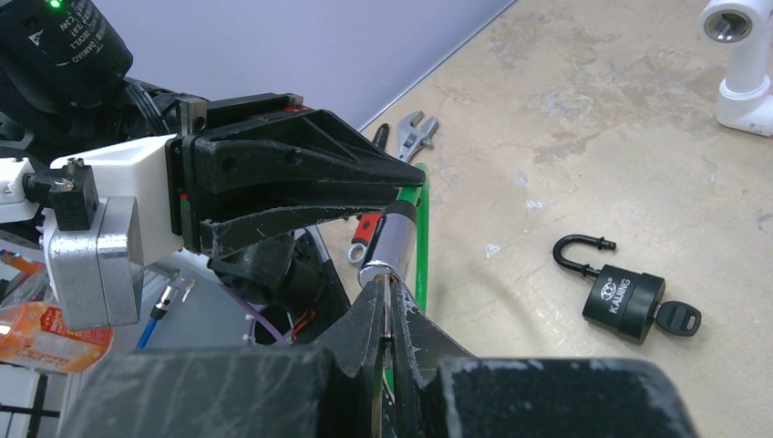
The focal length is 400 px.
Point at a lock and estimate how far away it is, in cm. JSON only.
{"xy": [623, 306], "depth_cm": 32.3}
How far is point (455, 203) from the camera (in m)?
0.498
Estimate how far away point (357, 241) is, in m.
0.535
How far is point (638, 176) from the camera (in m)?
0.397
